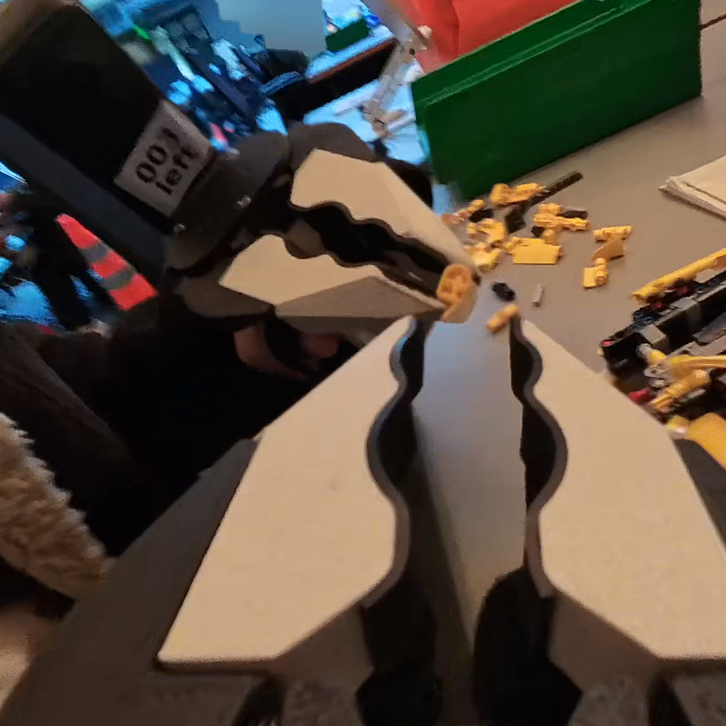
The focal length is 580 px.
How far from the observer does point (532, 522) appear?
2.97 inches

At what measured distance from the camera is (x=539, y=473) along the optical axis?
10.4cm

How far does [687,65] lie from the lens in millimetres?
518

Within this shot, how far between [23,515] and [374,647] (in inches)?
9.19

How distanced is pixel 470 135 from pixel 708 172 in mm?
235

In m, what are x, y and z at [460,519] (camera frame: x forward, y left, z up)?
(0.258, -0.048, -0.073)

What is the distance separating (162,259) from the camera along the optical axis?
3.886 ft

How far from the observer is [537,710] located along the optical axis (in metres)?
0.174

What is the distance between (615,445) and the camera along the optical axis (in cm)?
8.6

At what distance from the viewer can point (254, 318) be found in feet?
0.682

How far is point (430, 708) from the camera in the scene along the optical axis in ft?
0.607

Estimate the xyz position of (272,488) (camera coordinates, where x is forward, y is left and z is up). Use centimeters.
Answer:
(8.9, 1.2, -1.9)

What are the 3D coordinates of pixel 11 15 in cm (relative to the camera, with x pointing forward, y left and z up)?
(20.8, 10.4, 10.6)

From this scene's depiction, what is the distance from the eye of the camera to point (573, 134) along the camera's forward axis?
0.558m

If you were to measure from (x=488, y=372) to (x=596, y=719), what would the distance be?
0.961 feet
